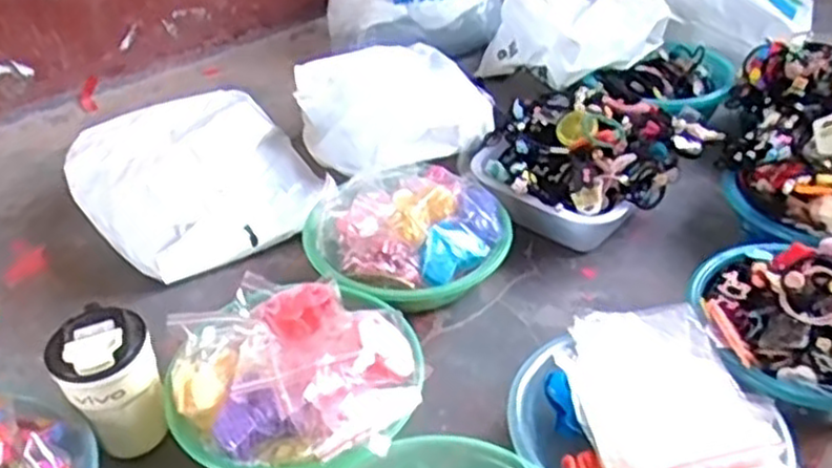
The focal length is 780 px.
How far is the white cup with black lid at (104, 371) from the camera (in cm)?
72.5
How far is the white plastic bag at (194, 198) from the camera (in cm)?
104.5
